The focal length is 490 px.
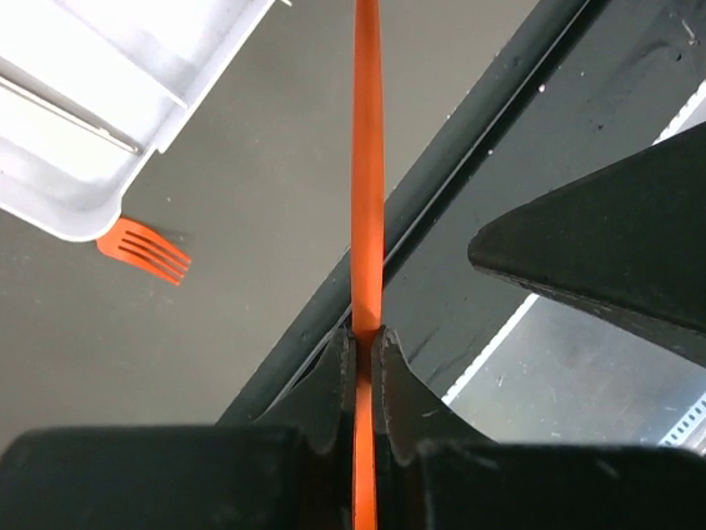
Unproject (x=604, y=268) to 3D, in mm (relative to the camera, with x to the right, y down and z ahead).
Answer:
(45, 1, 85)

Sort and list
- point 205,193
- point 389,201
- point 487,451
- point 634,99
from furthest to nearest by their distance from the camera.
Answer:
point 634,99 > point 389,201 > point 205,193 > point 487,451

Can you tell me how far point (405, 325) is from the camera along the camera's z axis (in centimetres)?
35.9

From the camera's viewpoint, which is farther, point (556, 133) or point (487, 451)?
point (556, 133)

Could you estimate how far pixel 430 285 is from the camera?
1.157 feet

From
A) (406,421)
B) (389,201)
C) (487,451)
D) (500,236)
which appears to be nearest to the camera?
(487,451)

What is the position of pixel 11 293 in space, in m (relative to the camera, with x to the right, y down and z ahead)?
(-0.179, 0.015, 0.256)

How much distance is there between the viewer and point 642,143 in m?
0.369

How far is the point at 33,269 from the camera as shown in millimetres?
255

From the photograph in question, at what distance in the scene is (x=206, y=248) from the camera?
0.285m

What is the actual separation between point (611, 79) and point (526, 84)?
0.064 meters

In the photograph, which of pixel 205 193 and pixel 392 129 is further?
pixel 392 129

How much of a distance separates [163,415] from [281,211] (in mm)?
157

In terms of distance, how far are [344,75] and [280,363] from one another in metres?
0.191

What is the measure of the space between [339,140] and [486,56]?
0.106m

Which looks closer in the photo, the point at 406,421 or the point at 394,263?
the point at 406,421

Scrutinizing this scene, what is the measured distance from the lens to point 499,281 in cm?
37.4

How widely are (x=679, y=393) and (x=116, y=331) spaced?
58.2 cm

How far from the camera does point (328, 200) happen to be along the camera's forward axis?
11.86 inches

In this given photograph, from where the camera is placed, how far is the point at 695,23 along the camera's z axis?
1.122ft

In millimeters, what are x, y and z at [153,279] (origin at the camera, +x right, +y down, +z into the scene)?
(-114, 8, 280)

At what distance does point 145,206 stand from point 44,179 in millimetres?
47

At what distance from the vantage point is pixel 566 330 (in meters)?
0.429
